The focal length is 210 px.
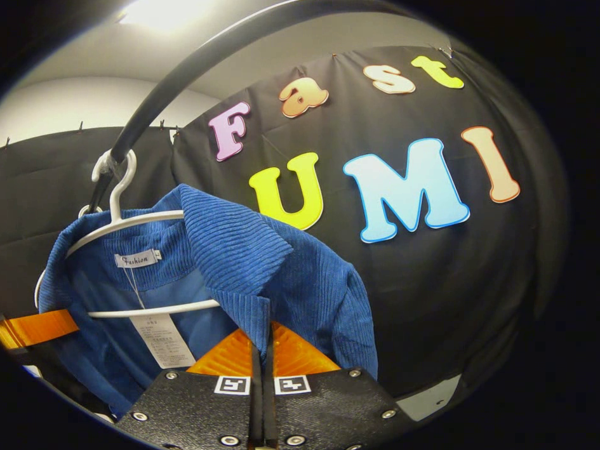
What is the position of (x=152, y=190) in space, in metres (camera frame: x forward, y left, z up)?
(1.058, 0.947, 0.268)

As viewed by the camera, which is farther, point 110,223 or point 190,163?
point 190,163

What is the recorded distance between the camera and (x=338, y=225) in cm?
68.2

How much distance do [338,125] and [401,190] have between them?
355 millimetres

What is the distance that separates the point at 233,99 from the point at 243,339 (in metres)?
1.208

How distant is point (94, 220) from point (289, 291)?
207 mm

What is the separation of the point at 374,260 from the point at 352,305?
1.574 feet

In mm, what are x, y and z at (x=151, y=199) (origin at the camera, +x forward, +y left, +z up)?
(1051, 948, 198)

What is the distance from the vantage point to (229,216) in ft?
0.455

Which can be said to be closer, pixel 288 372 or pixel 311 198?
pixel 288 372

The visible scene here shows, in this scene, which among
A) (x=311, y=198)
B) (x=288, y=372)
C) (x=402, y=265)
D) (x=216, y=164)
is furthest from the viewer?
(x=216, y=164)

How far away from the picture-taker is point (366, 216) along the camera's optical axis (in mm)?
630

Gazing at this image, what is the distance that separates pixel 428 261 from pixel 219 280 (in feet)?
2.021

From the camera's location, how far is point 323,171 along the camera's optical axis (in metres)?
0.710

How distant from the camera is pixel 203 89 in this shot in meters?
1.870

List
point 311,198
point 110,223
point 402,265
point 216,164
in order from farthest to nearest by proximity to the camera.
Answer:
point 216,164 > point 311,198 > point 402,265 > point 110,223

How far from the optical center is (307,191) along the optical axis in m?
0.741

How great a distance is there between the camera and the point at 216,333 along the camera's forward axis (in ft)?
0.506

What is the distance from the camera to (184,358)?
0.147 m

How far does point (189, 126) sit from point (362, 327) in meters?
1.430

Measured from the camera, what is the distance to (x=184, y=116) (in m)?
1.918

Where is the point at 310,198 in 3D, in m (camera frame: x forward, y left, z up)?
(0.736, -0.041, 0.107)

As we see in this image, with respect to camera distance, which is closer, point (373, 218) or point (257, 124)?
point (373, 218)
